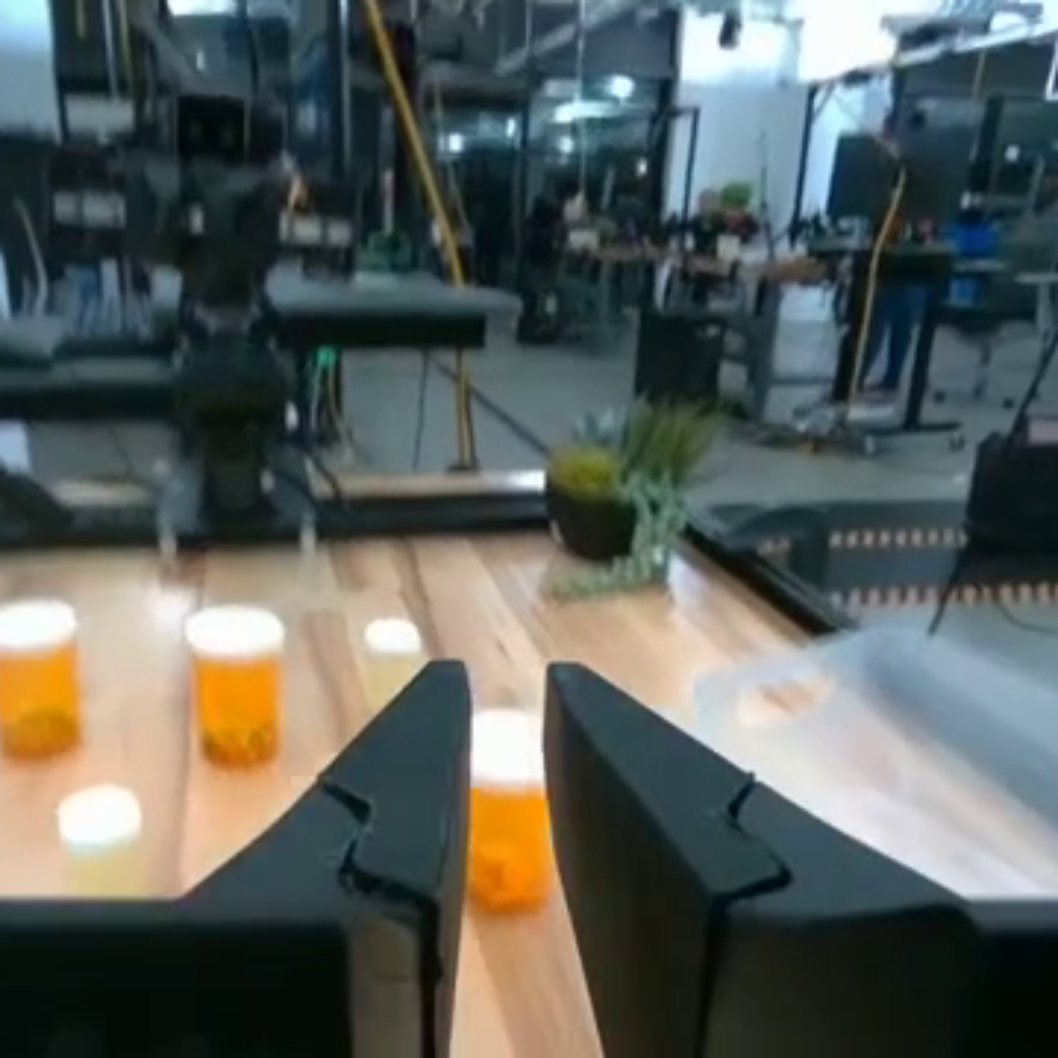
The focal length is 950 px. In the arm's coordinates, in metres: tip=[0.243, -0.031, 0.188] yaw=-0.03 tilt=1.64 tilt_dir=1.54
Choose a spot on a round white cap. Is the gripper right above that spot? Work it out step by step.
Round white cap: pixel (227, 630)
Going straight down, the gripper lands: below the picture
Offset right in the picture ≈ -0.102 m
Offset up in the picture ≈ 0.322 m
Picture right, in the arm's axes = (cos(yaw), sin(yaw)) = (cos(-0.03), sin(-0.03)) = (1.000, -0.030)
Picture up, in the arm's axes = (-sin(yaw), cos(yaw)) = (0.030, 1.000)
Move = offset right × picture right + offset up × picture up = -0.102 × (1.000, -0.030) + 0.322 × (0.030, 1.000) = (-0.092, 0.325) m
Goal = tip + move = (0.243, -0.031) + (-0.092, 0.325) = (0.151, 0.294) m
Distance to move = √((-0.092)² + 0.325²) = 0.338 m
Lined up (within 0.02 m)? 0.338 ≥ 0.02, so no
